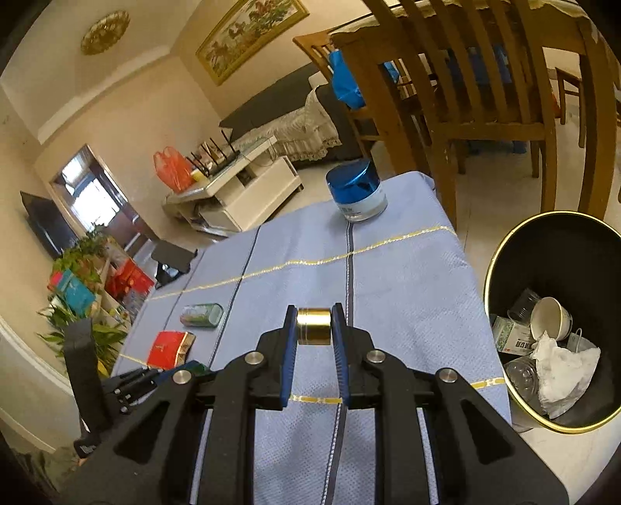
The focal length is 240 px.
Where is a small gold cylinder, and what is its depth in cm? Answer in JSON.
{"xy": [313, 326], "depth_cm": 11.2}
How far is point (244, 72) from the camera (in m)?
2.284
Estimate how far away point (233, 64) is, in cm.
224.0
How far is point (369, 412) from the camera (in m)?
0.132
